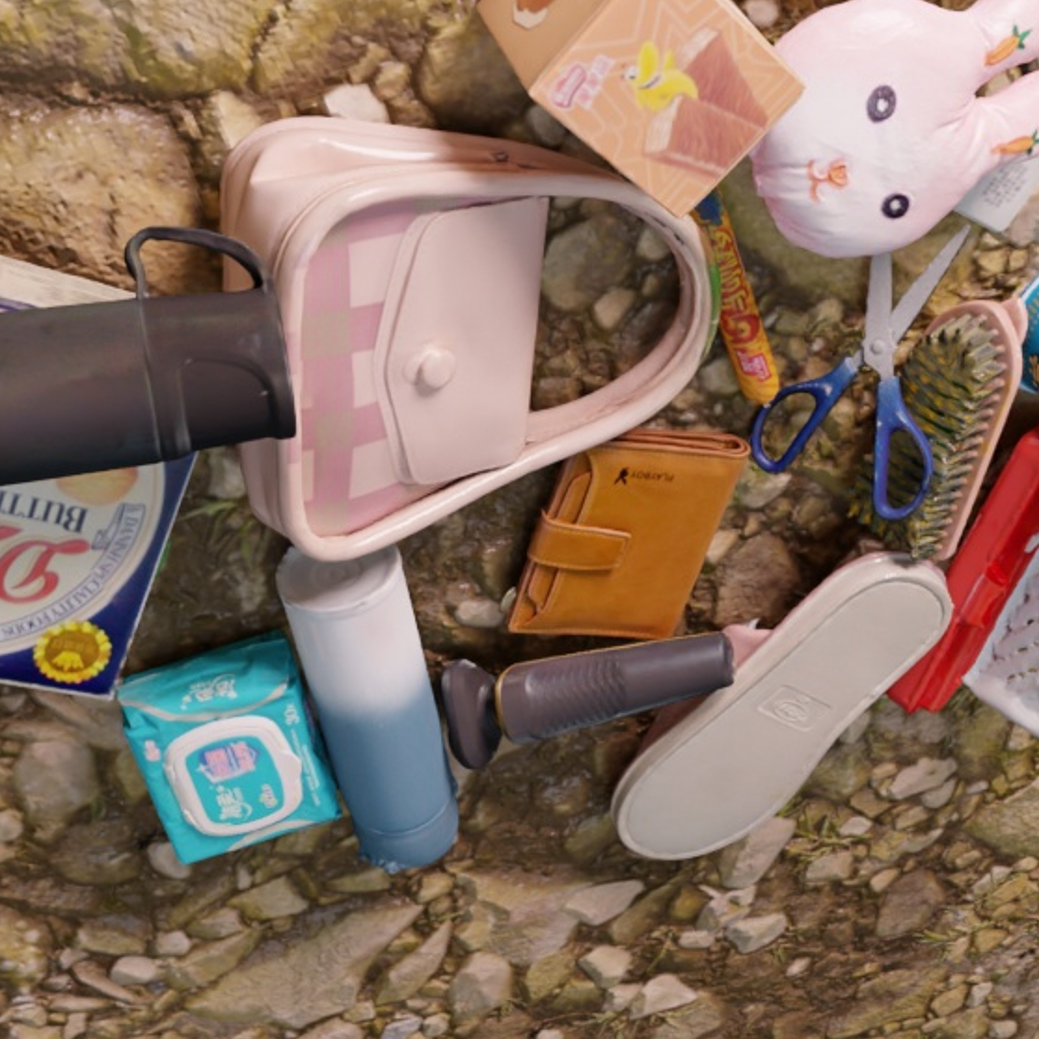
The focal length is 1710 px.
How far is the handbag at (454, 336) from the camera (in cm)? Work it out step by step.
Edges: (220, 229), (697, 229)
Real size across the line of sight ≈ 22.1 cm
Size in the image = 697 − 220 = 477 px
Distance = focal length × real size / size in the image = 1710 × 22.1 / 477 = 79.2 cm
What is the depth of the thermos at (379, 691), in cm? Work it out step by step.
Edges: (336, 562), (413, 868)
Real size across the line of sight ≈ 17.1 cm
Size in the image = √((413 − 336)² + (868 − 562)²) = 316 px
Distance = focal length × real size / size in the image = 1710 × 17.1 / 316 = 92.5 cm
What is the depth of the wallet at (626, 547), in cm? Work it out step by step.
Edges: (508, 631), (744, 442)
Real size across the line of sight ≈ 16.2 cm
Size in the image = √((744 − 508)² + (631 − 442)²) = 302 px
Distance = focal length × real size / size in the image = 1710 × 16.2 / 302 = 91.7 cm
